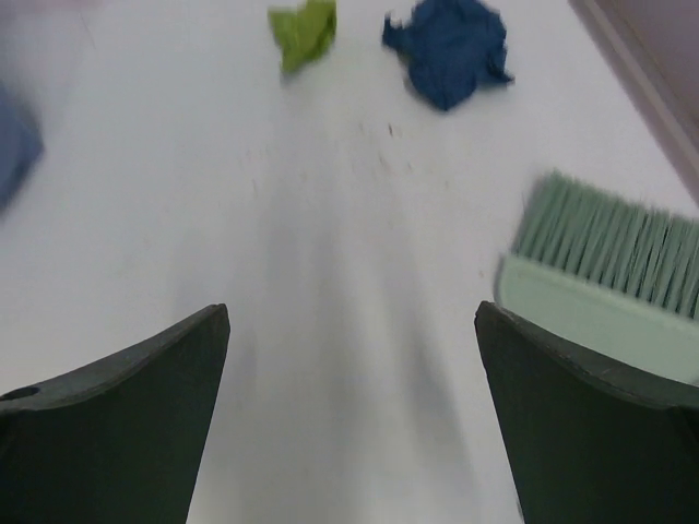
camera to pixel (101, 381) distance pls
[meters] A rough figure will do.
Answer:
~0.08 m
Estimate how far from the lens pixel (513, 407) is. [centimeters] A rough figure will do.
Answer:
~12 cm
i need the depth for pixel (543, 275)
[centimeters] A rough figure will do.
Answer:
~25 cm
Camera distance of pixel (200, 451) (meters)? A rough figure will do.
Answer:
~0.12 m
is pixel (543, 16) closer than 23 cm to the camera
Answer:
no
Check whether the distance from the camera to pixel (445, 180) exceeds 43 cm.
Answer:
no
